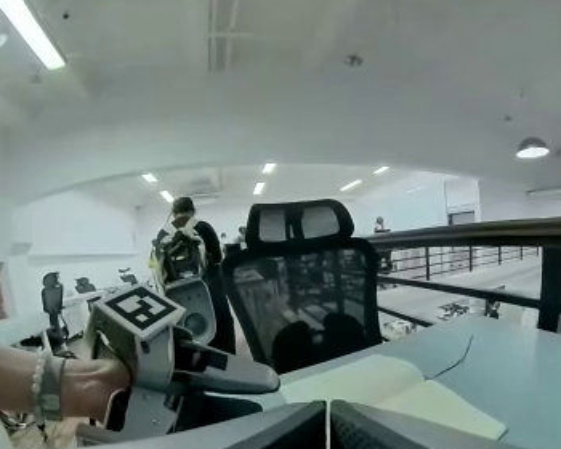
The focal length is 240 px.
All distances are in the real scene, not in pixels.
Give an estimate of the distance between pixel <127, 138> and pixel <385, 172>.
457 cm
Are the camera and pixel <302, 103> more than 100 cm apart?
yep
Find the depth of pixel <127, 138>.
275 cm
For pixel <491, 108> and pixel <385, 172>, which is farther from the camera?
pixel <385, 172>
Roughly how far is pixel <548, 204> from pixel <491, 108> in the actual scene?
314 cm
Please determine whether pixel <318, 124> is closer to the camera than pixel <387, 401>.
nope
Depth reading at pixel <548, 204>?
349 cm
